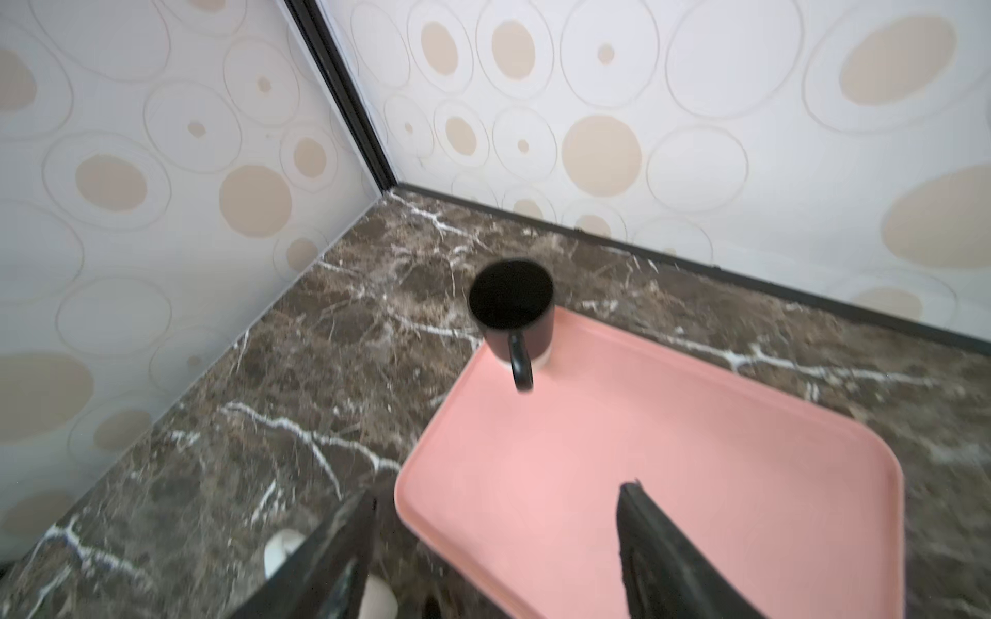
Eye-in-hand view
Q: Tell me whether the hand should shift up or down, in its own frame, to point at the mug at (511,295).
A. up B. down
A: B. down
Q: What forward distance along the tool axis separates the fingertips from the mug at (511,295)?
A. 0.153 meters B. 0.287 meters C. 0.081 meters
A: B. 0.287 meters
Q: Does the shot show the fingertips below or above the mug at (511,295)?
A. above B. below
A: B. below
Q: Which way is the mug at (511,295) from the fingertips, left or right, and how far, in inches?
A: right 0.6 inches
